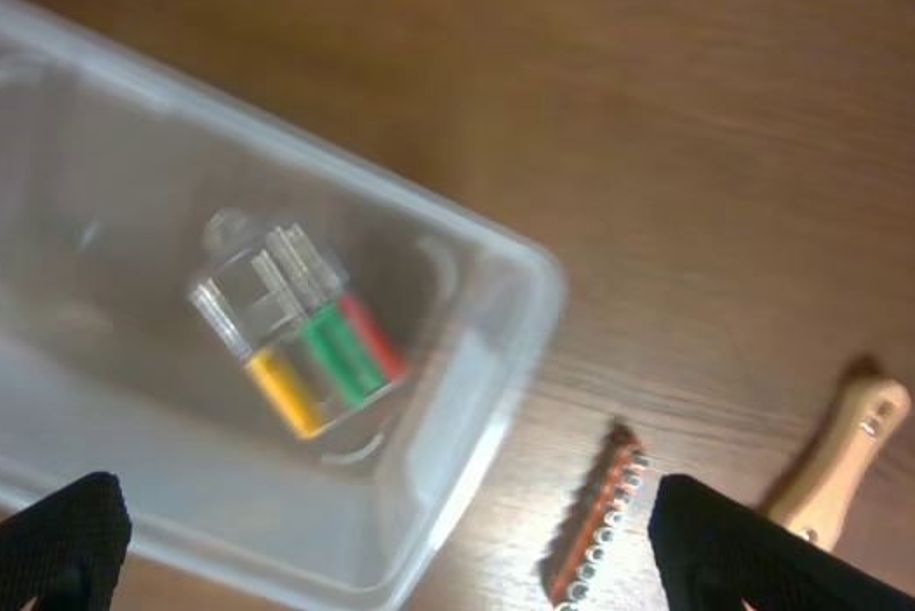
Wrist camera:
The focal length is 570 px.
the wooden handle @ 811,505 offset from fingertips (metres) = right 0.255, down 0.184, forward 0.184
approach-axis distance from the jaw tips to the container @ 46,161 (metres) = 0.232
side offset from the gripper to the container @ 46,161 (metres) = left 0.185
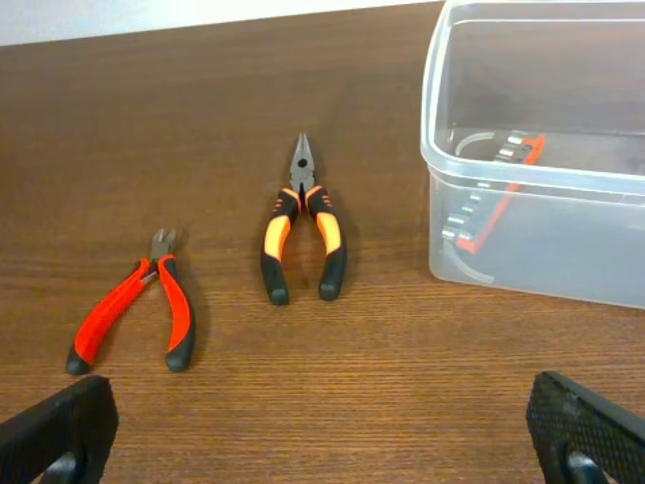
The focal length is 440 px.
the container @ 573,86 offset from fingertips (metres) = right 0.181, up 0.036, forward 0.264
approach-axis distance from the jaw tips to the orange-and-black-handled pliers @ 157,266 (metres) = 0.179
side offset from the gripper to the orange-and-black-handled pliers @ 157,266 (metres) = left 0.109
